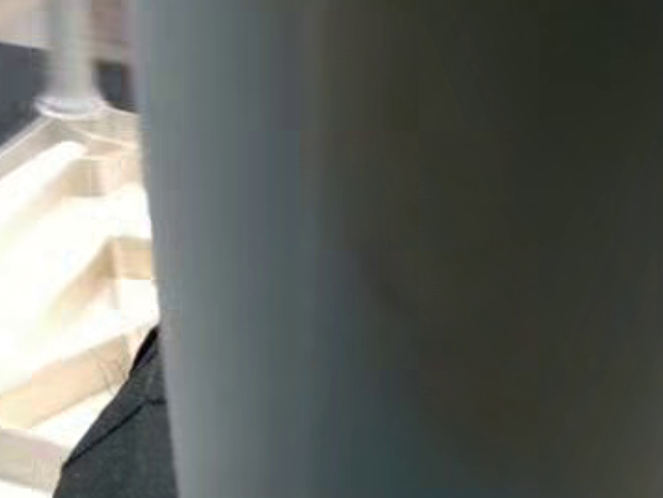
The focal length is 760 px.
Range to the leg @ [487, 222]?
around 4.4 cm

What's the distance from my viewpoint to the surface at [107, 448]?
around 7.5 cm

distance the surface at [107, 448] and the leg @ [487, 222]
around 4.9 cm

Hey, which is nearer the camera, the surface at [511, 370] or the surface at [21, 204]?
the surface at [511, 370]

What's the camera's distance to the surface at [263, 84]?
around 4.3 cm

Camera distance of the surface at [64, 489]?
around 7.2 cm

